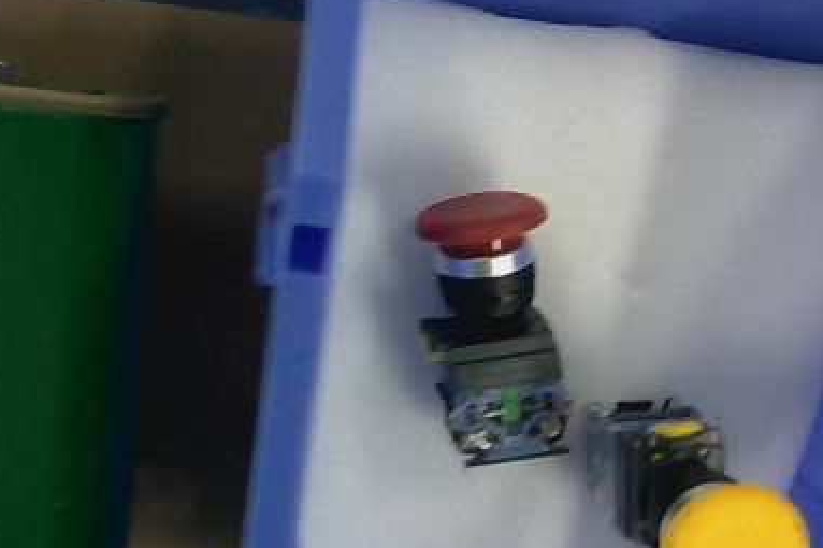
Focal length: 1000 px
The yellow cap located at (738, 546) is the target. Which way does the red button have to move in the image to reach it, right or left?
Right
Tell me whether the yellow cap located at (738, 546) needs to go down or up in the image to reach the red button.
Up
